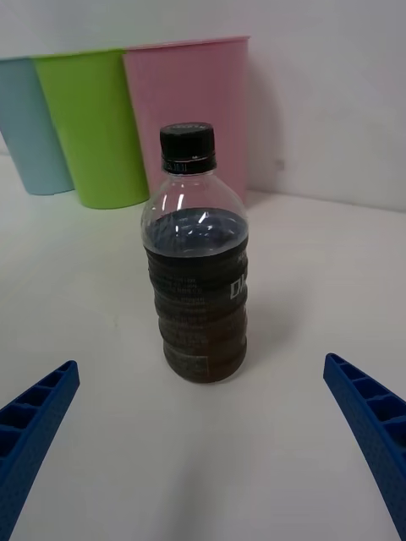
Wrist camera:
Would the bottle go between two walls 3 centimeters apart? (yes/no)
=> No
